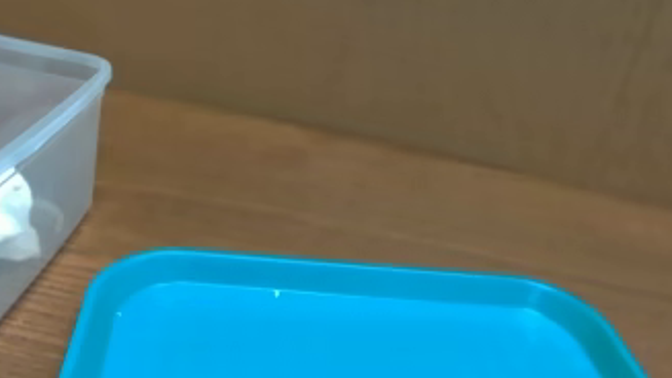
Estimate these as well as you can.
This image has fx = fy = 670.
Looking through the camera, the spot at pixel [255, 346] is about 35 centimeters away.
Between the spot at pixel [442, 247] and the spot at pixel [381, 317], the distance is 11 centimeters.
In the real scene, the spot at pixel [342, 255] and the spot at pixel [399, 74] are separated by 21 centimeters, point to point.
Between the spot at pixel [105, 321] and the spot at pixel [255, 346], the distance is 8 centimeters.
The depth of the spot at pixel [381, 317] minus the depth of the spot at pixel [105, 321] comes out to 5 centimeters.
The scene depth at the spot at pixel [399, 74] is 59 centimeters.
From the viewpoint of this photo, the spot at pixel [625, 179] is 61 centimeters away.
